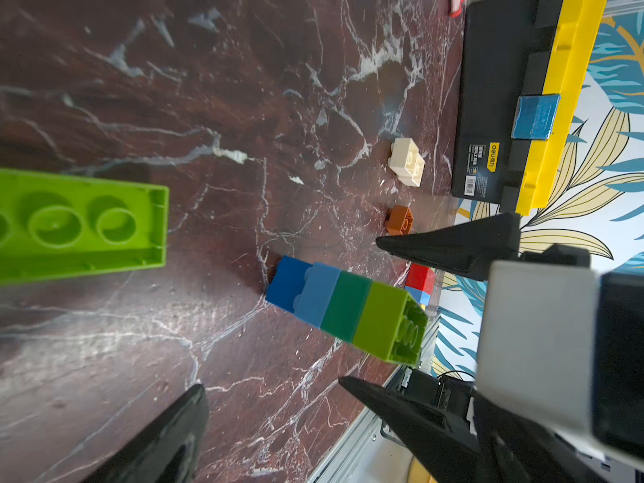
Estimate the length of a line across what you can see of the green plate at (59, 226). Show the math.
True span ≈ 3.1 cm
Edge pixels: (62, 175), (62, 277)
Apparent span = 277 − 175 = 102 px
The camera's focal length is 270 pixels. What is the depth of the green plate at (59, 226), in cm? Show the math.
Distance = focal length × true span / apparent span = 270 × 3.1 / 102 = 8.2 cm
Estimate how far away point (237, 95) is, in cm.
14.4
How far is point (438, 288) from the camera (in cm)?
72.7
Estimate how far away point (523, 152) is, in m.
0.491
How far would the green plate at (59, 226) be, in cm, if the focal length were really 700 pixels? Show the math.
Distance = focal length × true span / apparent span = 700 × 3.1 / 102 = 21.3 cm
